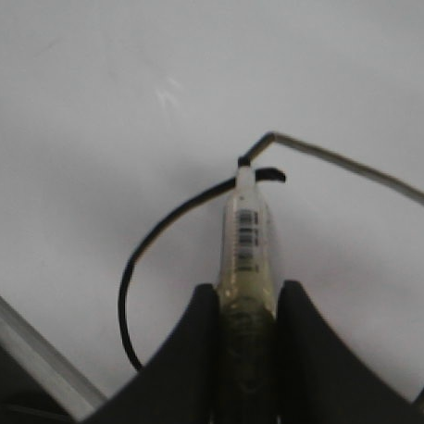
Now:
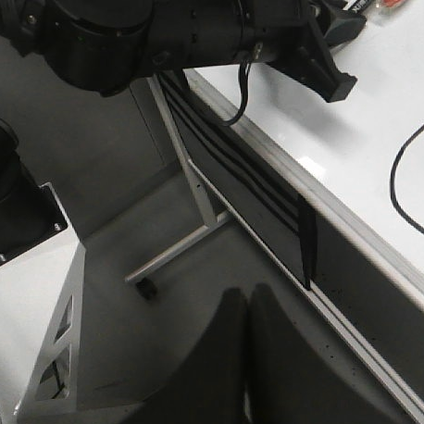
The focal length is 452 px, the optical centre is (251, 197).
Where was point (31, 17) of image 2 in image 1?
moved
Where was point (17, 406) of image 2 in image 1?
out of view
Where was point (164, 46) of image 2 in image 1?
moved
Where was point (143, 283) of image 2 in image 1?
out of view
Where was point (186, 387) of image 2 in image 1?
on the gripper
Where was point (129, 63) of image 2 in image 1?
moved
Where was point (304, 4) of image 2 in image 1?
moved
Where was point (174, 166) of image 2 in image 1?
out of view
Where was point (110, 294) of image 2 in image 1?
out of view
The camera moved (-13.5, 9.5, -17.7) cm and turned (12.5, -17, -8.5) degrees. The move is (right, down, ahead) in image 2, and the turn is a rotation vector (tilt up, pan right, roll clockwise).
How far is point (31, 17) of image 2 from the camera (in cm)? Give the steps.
Same point in image 1: it moved, so can't triangulate
Depth by eye ≈ 24.4 cm
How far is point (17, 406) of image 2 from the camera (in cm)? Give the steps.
Same point in image 1: out of view, so can't triangulate
Depth by eye ≈ 51.1 cm
